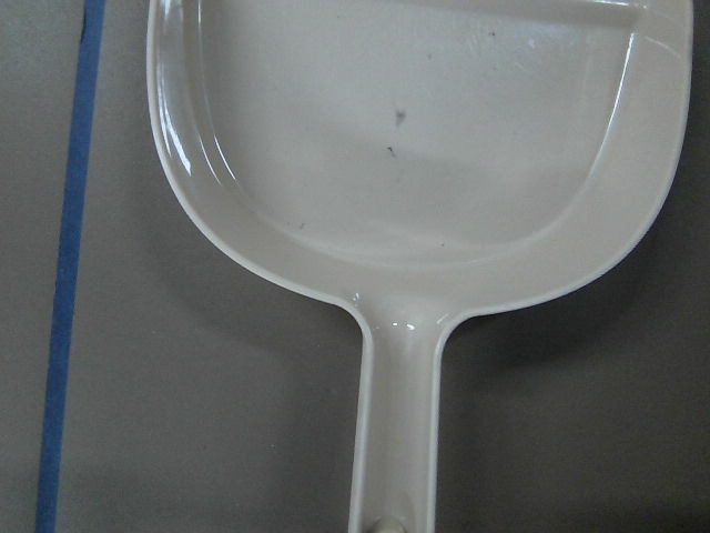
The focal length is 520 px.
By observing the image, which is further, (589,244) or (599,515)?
(599,515)

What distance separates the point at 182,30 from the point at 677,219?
0.257 meters

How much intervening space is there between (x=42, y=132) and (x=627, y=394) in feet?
1.032

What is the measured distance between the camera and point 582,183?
0.829 ft

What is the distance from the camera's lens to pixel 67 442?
0.253 m

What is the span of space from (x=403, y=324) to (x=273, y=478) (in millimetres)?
115

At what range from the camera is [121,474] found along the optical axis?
255mm

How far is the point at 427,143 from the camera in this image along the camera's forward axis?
9.84 inches

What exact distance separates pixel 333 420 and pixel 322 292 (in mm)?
89

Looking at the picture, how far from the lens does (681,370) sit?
26.2 centimetres

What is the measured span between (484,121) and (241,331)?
156mm

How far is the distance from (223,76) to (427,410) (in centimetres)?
17.7

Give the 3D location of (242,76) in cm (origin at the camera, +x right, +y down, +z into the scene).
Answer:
(-5.4, -9.2, 24.5)

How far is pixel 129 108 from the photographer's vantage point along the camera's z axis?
24.6 cm

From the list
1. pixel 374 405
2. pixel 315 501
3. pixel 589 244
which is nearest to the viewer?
pixel 374 405

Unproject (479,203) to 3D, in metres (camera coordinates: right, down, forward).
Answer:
(0.061, -0.032, 0.252)

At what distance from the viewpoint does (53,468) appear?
25.3 cm

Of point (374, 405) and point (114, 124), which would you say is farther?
point (114, 124)

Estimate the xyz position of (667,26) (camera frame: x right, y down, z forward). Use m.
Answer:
(0.151, -0.118, 0.249)

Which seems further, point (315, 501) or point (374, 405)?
point (315, 501)

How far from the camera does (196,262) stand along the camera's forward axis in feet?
0.822

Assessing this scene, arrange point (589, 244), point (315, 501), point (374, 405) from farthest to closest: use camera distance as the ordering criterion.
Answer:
point (315, 501) > point (589, 244) > point (374, 405)

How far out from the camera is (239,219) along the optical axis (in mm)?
239
